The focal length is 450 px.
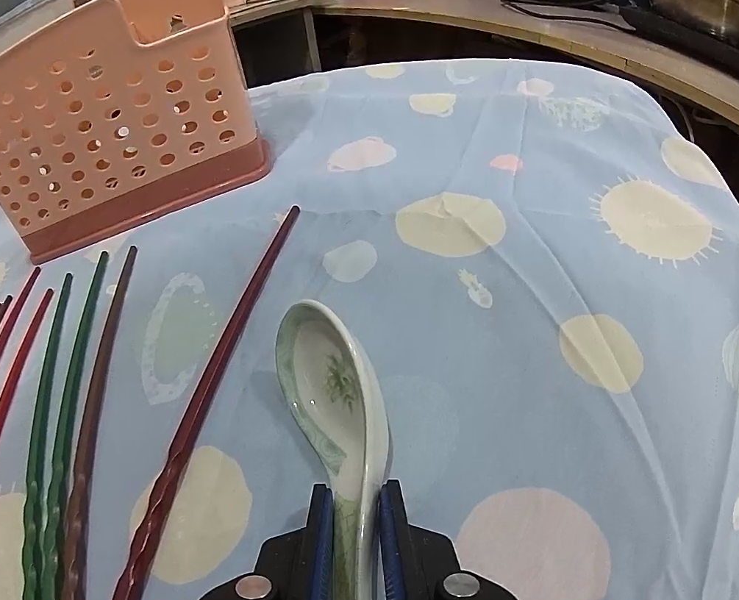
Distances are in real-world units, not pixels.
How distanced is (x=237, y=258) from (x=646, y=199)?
0.704ft

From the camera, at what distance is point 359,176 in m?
0.25

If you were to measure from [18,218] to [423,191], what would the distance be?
0.26 meters

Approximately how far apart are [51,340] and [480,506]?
0.21m

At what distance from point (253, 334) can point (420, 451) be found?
8.3 cm

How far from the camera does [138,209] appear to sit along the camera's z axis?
259 mm

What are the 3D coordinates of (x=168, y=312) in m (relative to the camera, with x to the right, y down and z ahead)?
(-0.092, 0.003, 0.196)

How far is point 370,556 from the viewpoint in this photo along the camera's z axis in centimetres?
10.3

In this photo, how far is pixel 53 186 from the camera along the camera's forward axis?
23.4 centimetres

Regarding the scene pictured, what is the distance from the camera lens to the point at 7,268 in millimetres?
268

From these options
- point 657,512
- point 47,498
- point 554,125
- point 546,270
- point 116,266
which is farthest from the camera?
point 554,125

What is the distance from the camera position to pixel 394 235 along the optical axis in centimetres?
20.8

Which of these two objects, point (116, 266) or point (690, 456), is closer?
point (690, 456)

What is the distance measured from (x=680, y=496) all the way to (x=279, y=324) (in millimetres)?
149

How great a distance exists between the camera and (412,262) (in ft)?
0.63

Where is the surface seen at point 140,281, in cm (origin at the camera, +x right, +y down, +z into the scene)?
(-11.9, -1.4, 21.7)

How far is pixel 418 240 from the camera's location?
0.20 metres

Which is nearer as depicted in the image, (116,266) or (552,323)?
(552,323)

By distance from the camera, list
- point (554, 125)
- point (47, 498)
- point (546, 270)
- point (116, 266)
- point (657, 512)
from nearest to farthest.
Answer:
point (657, 512) < point (47, 498) < point (546, 270) < point (116, 266) < point (554, 125)

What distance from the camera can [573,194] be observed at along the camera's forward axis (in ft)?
0.72

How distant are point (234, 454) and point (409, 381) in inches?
2.51

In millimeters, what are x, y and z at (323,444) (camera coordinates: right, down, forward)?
(-14, 44, 133)

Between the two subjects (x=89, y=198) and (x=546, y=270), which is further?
(x=89, y=198)
